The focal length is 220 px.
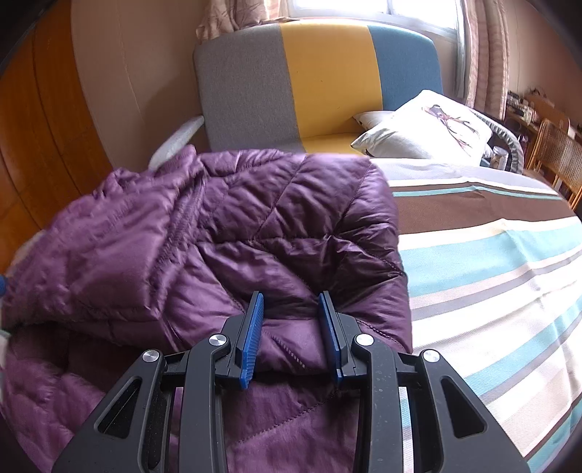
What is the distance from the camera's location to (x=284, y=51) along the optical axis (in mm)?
637

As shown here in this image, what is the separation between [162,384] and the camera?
61 millimetres

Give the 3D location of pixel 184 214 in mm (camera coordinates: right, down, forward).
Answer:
(-82, -21, 161)

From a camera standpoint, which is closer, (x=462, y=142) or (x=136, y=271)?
(x=136, y=271)

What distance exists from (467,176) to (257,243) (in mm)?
276

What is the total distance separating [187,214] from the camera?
161 millimetres

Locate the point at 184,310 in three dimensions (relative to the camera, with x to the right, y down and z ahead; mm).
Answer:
(-59, 38, 113)

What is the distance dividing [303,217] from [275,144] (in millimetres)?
767

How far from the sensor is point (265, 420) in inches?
3.07

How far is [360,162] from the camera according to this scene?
16.8 centimetres

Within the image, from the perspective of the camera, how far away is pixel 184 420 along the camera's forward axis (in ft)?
0.135

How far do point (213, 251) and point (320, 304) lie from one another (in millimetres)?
77

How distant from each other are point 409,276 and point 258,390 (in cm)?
12.4

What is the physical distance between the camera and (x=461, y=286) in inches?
5.15

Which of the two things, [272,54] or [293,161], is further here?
[272,54]

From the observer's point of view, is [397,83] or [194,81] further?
[194,81]

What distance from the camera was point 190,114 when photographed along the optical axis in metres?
1.032

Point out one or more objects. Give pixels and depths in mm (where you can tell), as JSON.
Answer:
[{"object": "bed cover", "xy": [490, 276]}, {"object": "purple jacket", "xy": [225, 233], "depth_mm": 149}, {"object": "cane chair", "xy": [556, 152]}, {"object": "smooth pillow", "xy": [429, 127], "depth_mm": 463}]
